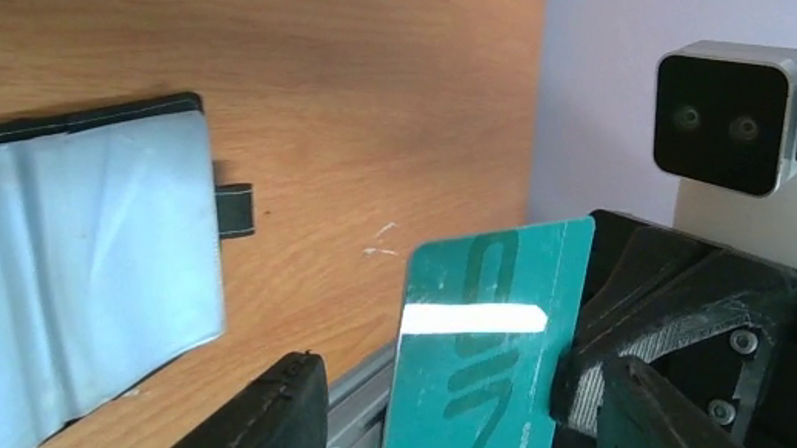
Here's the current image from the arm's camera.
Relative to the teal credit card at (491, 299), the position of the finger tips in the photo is lower.
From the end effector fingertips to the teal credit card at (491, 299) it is 21 mm.
